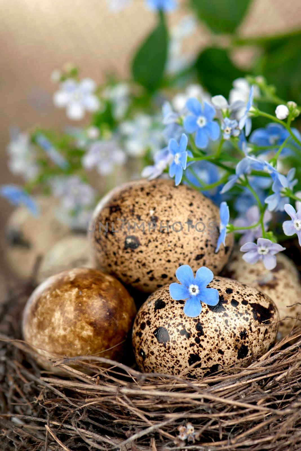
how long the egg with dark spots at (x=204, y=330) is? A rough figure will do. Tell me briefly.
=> Around 3 centimeters, longest side.
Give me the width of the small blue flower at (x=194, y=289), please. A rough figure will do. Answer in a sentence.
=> I'd estimate 1 centimeter.
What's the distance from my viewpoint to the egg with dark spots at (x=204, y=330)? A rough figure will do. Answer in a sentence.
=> It's 13 centimeters away.
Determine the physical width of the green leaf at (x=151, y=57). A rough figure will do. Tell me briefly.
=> Around 1 centimeter across.
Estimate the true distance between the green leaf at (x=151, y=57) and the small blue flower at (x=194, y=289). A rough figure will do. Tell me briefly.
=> Estimated: 12 centimeters.
